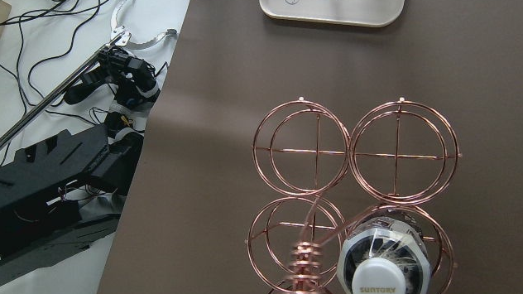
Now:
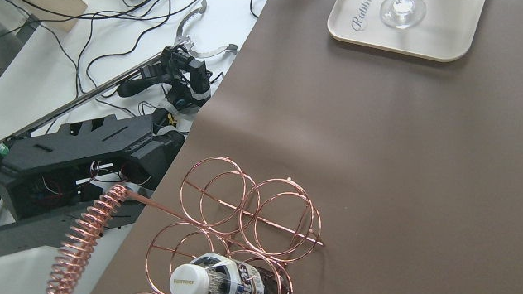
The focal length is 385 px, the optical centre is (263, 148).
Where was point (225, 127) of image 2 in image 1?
[178, 127]
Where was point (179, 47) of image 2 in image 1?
[114, 48]
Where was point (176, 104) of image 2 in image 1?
[127, 104]
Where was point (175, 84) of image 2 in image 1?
[120, 84]
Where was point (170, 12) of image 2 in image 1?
[100, 1]
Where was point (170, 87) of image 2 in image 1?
[116, 86]
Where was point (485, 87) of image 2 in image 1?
[421, 48]
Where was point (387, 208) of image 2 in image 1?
[343, 185]
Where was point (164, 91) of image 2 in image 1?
[112, 90]
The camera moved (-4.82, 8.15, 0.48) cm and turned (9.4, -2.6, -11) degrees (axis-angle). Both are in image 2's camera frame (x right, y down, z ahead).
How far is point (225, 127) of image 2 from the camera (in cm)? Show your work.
Match in image 1: (178, 127)
Lens distortion: small
Corrected for the turn = (178, 127) rotated by (-9.4, 2.6, 11) degrees = (195, 176)
Parallax in y = 176 - 127 = 49 px
Pixels from centre = 176 - 148 = 28 px
Depth = (focal length · move down - pixels from centre · move ahead) / parallax = (385 · 8.15 - 28 · 0.48) / 49 = (3137.75 - 13.44) / 49 = 3124.31 / 49 = 63.8 cm
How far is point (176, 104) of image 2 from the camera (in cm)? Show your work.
Match in image 1: (127, 104)
Lens distortion: small
Corrected for the turn = (127, 104) rotated by (-9.4, 2.6, 11) degrees = (152, 144)
Parallax in y = 144 - 104 = 40 px
Pixels from centre = 144 - 148 = -4 px
Depth = (focal length · move down - pixels from centre · move ahead) / parallax = (385 · 8.15 - (-4) · 0.48) / 40 = (3137.75 - (-1.92)) / 40 = 3139.67 / 40 = 78.5 cm
